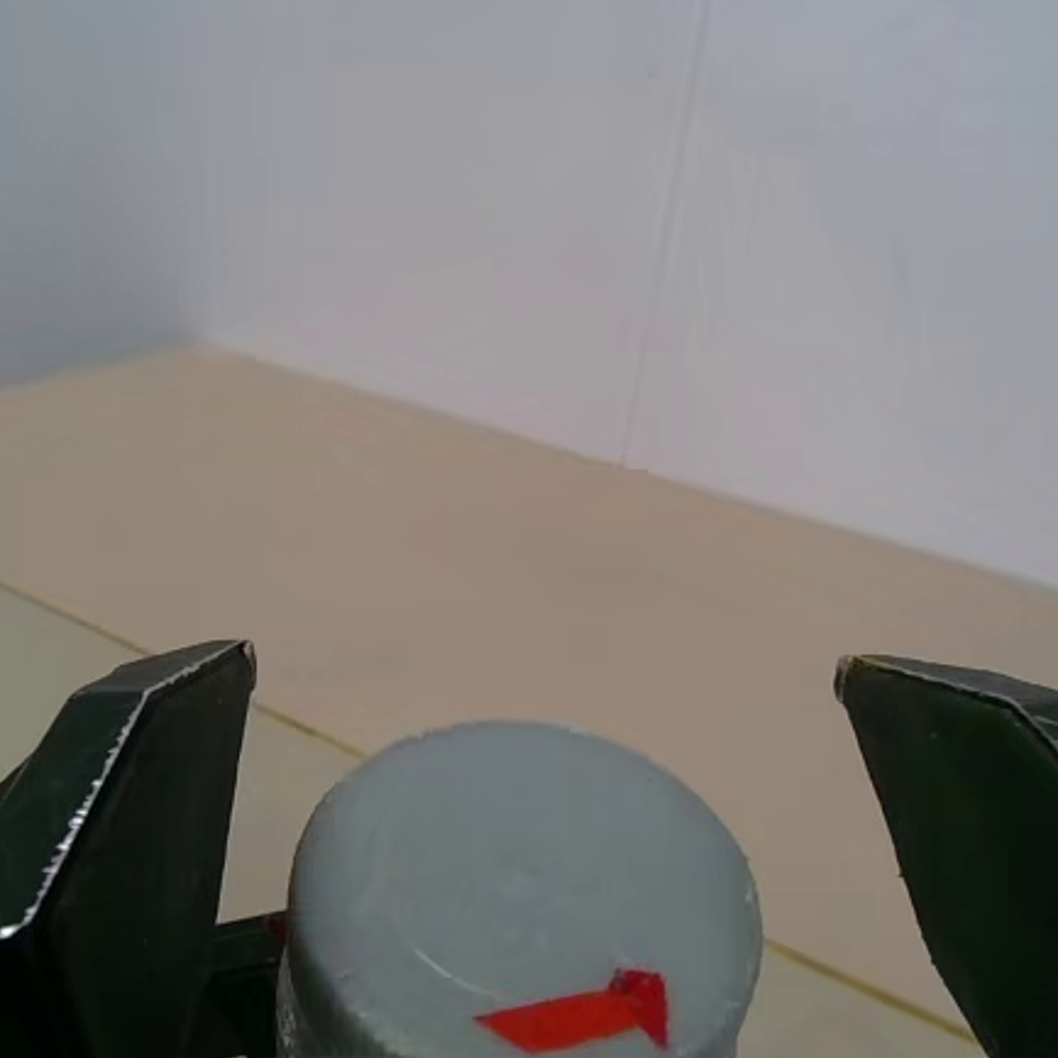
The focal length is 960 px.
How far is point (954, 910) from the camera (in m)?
0.082
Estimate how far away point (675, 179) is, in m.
0.605
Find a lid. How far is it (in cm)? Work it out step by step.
Pixel: (516, 890)
Endpoints: (293, 872), (756, 982)
Span in the image = √((756 − 293)² + (982 − 872)²) = 476 px
Actual span ≈ 3.9 cm
Distance from the camera = focal length × actual span ÷ span in the image = 960 × 3.9 ÷ 476 = 7.9 cm
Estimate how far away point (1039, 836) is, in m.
0.070
